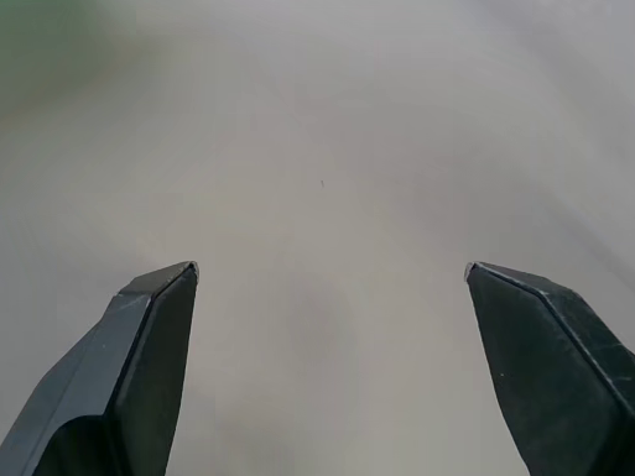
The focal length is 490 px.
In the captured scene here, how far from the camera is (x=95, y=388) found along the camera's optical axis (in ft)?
0.20

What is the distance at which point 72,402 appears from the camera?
0.06 metres

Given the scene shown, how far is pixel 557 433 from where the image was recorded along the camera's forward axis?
7.2cm

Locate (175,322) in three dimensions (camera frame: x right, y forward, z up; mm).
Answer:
(-25, 83, -15)

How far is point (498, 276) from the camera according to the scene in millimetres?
93

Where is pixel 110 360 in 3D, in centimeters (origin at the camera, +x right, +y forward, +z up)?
(-2.8, 6.4, -1.7)

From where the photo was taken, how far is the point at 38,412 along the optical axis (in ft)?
0.19

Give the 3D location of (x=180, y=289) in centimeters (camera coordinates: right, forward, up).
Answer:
(-2.5, 8.7, -0.9)

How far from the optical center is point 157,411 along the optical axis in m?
0.07

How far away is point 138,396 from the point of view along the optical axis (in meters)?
0.07

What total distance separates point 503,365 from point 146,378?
6.2 cm

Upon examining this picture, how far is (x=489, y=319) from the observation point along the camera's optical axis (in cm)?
9.6

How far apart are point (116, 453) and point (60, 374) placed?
1.3cm

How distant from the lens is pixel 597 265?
23.8 centimetres
